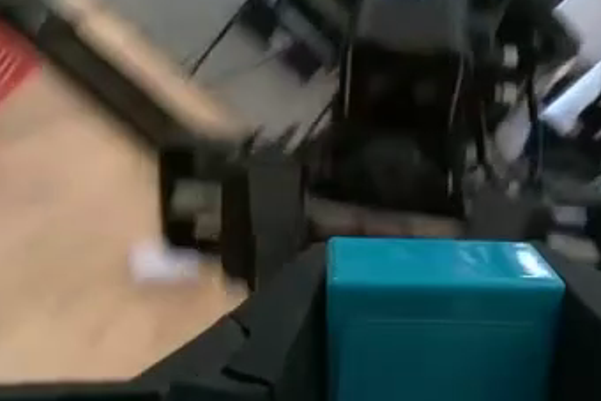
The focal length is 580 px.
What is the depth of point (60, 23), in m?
0.63
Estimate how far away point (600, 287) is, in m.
0.09
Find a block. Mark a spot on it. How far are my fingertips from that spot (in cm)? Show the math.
Where the fingertips would meet: pixel (425, 264), depth ~ 11.0 cm
Block: pixel (442, 343), depth ~ 8.5 cm
Forward = object depth - fingertip depth = 8.5 - 11.0 = -2.5 cm
Right of the fingertips ~ 0.0 cm
Down from the fingertips ~ 0.7 cm
Total distance = sqrt(forward**2 + right**2 + down**2) = sqrt((-2.5)**2 + 0.0**2 + 0.7**2) = 2.6 cm
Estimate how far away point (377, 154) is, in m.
0.23
